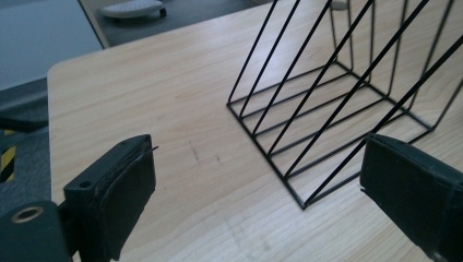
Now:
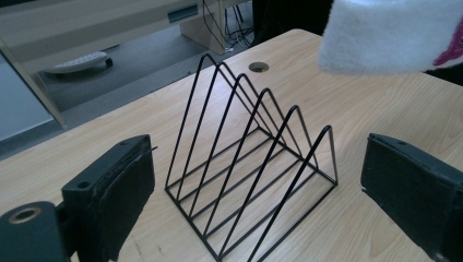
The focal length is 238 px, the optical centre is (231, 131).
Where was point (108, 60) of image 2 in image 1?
[162, 10]
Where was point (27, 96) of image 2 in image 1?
[88, 32]
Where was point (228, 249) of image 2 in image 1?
[297, 171]
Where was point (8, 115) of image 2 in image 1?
[70, 47]
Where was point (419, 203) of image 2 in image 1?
on the gripper
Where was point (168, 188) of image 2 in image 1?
[231, 104]
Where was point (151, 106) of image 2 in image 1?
[215, 29]
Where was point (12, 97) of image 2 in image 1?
[75, 31]
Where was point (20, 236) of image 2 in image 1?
on the gripper
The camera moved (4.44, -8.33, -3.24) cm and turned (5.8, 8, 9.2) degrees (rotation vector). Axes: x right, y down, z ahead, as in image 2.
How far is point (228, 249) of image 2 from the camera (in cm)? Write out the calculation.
Match in image 1: (297, 171)
Lens distortion: small
With the camera's turn undone = (297, 171) rotated by (-5.8, -8, -9.2) degrees = (271, 186)
Shift in y = 186 - 249 = -63 px
Pixels from centre = 186 - 131 = 55 px
Depth = (focal length * move down - pixels from centre * move ahead) / shift = (238 * (-8.33) - 55 * (-3.24)) / (-63) = (-1982.54 - (-178.2)) / (-63) = -1804.34 / (-63) = 28.6 cm
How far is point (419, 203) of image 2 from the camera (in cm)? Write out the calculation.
Match in image 1: it moves with the camera, so can't triangulate
Depth by eye ≈ 6.9 cm
